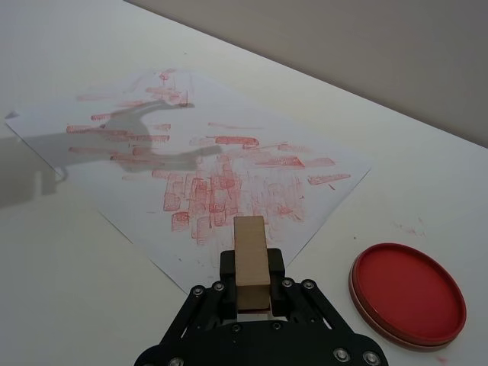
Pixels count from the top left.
Depth to the stamp at 251,245, please. Tell me briefly. Answer: It's about 16.1 cm away.
Please work out how wide the stamp at 251,245 is. Tell me briefly. Answer: 1.8 cm wide.
Tell me how long the stamp at 251,245 is, end to end. Tell me briefly. Answer: Probably 5.1 cm.
